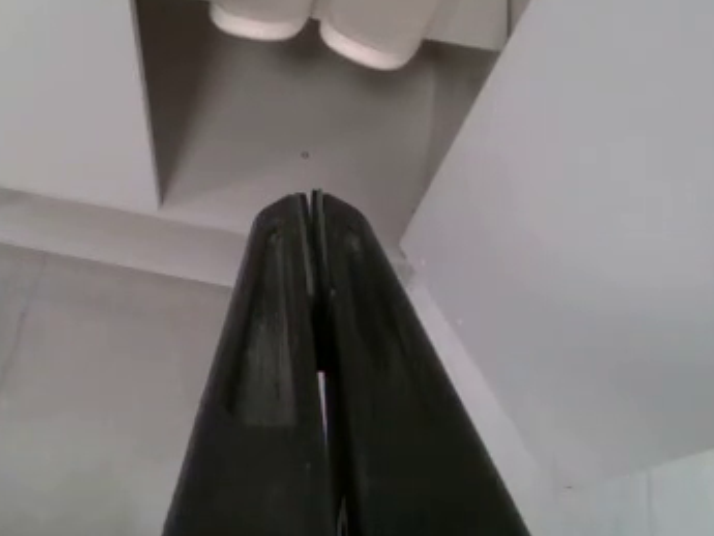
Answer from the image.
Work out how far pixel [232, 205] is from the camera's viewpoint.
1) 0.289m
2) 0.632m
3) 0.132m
2
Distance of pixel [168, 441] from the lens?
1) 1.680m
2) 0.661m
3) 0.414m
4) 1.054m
2
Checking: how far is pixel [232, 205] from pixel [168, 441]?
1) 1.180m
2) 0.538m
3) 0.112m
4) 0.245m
4
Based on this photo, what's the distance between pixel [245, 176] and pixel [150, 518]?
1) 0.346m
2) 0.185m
1
